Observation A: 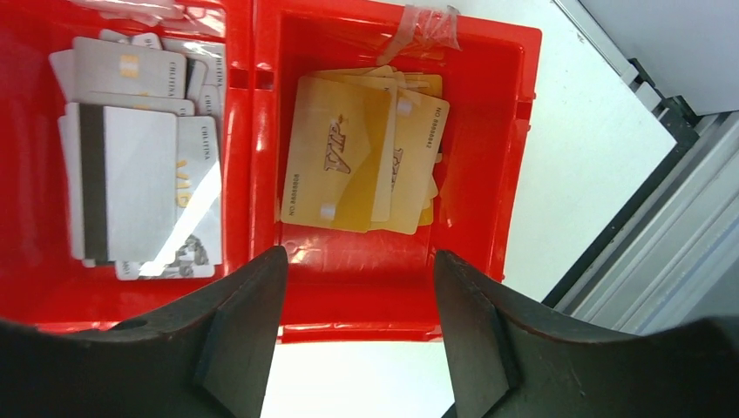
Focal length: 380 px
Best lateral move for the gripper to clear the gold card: right.
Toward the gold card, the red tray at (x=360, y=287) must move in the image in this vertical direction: up.
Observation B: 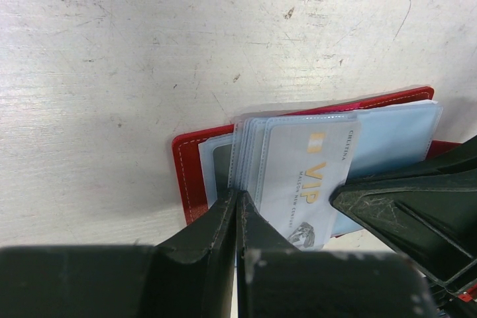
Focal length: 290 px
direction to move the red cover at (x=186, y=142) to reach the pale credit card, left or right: right
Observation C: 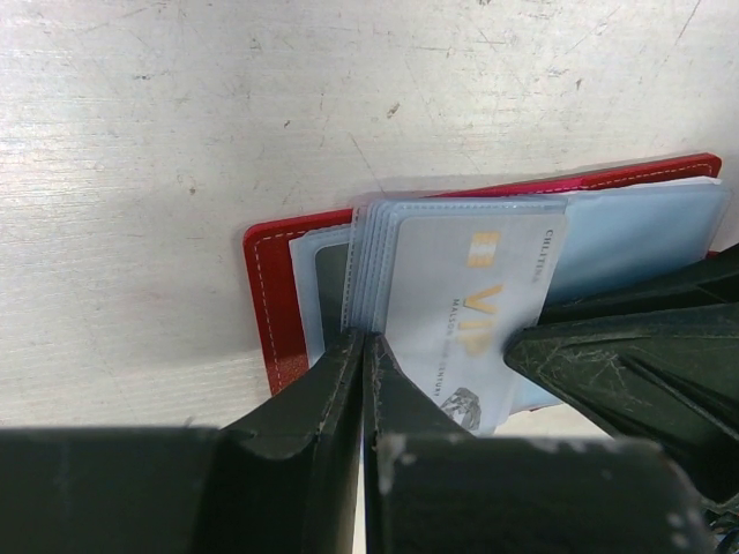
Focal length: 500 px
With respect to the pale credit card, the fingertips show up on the left side of the frame.
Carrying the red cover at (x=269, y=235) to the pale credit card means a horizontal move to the right in the frame.
